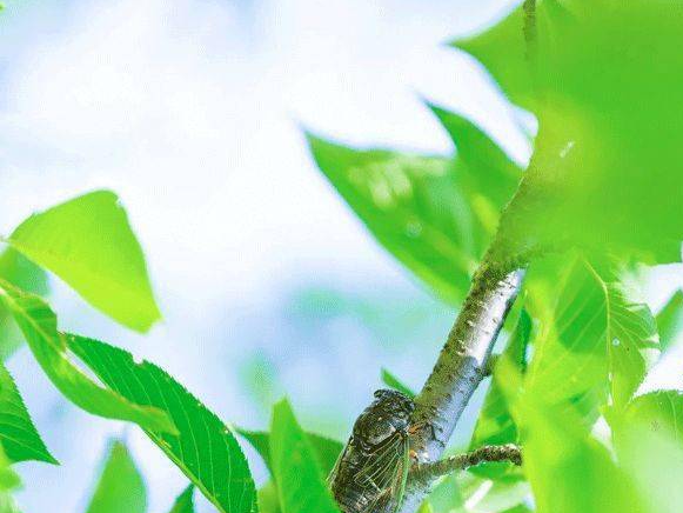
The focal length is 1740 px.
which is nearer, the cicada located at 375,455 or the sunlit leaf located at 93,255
The sunlit leaf
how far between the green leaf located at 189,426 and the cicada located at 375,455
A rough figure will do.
13 centimetres
